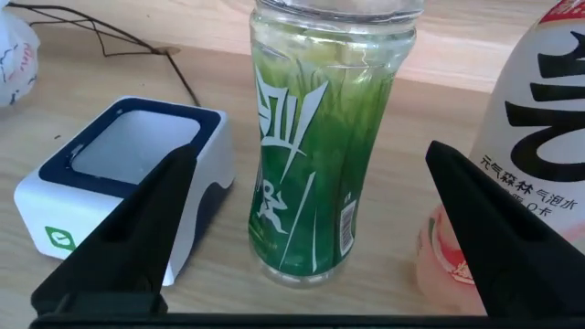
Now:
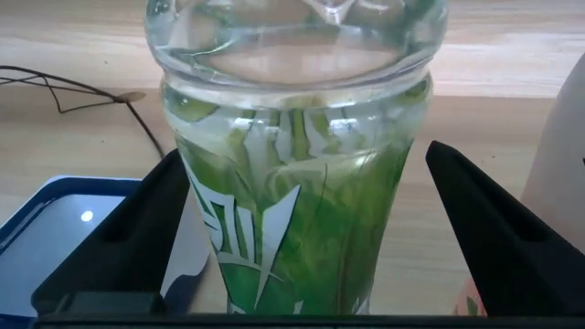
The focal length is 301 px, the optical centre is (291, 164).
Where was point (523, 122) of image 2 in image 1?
hidden
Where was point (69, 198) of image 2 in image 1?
[135, 113]
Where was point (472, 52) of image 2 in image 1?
[487, 48]
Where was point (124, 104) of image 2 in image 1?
[163, 56]
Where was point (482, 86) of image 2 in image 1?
[491, 81]
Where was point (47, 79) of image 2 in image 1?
[95, 24]
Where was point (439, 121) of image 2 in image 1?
[444, 107]
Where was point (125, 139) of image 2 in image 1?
[163, 86]
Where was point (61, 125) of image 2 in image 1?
[107, 67]
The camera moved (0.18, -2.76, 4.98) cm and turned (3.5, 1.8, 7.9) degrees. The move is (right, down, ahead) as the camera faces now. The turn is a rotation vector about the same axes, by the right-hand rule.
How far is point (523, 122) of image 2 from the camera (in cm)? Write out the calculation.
In image 1: hidden, so can't triangulate
Depth ≈ 37.9 cm
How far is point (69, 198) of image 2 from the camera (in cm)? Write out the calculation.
In image 1: (135, 113)
Lens distortion: small
With the camera's turn undone = (135, 113) rotated by (-3.5, -1.8, -7.9) degrees = (119, 154)
Shift in x = 119 − 69 = 50 px
Pixels from centre = 119 − 291 = -172 px
Depth = (focal length × move right − pixels from centre × move ahead) / shift = (301 × 0.18 − (-172) × 4.98) / 50 = (54.18 − (-856.56)) / 50 = 910.74 / 50 = 18.2 cm
